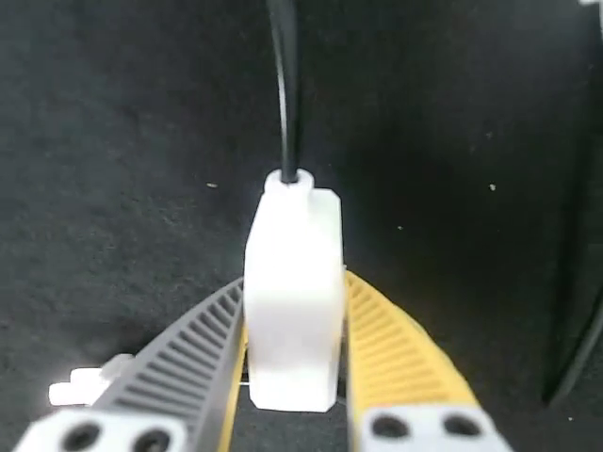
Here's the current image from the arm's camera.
Query: Q: distance between the surface at <578, 427> and the surface at <355, 356>?
Result: 10.7 centimeters
Query: Does the camera see the surface at <355, 356> from a shorter distance than the surface at <526, 393>?
Result: yes
Query: How far is the surface at <116, 265> from me, looking through this camera?
Result: 14.2 centimeters
Query: At what distance from the camera does the surface at <396, 44> appear?
Result: 11.5 centimeters
Query: How far away from the viewer does the surface at <578, 427> sit?
Result: 14.7 centimeters
